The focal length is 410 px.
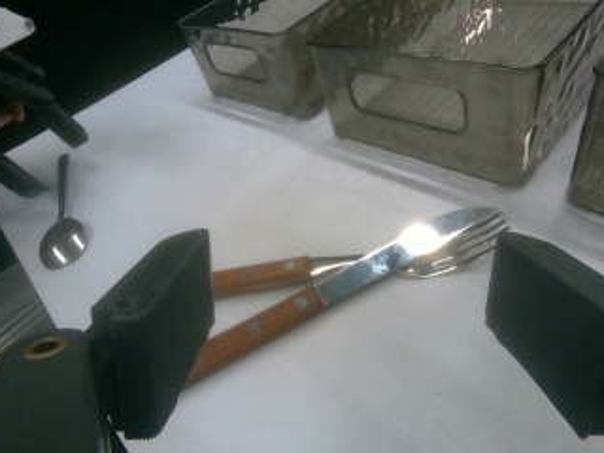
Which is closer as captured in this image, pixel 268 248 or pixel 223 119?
pixel 268 248

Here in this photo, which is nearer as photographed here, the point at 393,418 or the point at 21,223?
the point at 393,418

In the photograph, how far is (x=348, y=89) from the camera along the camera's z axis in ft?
0.91

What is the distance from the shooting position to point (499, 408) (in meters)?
0.16

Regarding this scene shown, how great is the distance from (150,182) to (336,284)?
21.4cm

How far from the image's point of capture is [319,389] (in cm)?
18.9

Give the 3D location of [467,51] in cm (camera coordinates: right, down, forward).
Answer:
(14.6, -15.4, 35.6)

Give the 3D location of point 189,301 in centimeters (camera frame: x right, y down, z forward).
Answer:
(-2.3, 1.5, 8.3)

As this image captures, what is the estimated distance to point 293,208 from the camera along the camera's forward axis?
28.1 centimetres

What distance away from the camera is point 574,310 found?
7.0cm

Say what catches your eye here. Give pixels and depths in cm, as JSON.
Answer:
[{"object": "knife", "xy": [291, 316], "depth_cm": 20.8}, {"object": "spoon", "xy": [63, 242], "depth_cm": 32.2}]

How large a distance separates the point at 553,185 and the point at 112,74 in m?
0.72

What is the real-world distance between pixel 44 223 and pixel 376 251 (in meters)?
0.29

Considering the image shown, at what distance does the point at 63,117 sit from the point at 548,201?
39.1 cm

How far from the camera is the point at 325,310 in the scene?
21.7cm

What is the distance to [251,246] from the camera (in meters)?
0.27

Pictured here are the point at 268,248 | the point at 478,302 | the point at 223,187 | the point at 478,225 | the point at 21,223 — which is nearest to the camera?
the point at 478,302

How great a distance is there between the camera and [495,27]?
37.3 centimetres
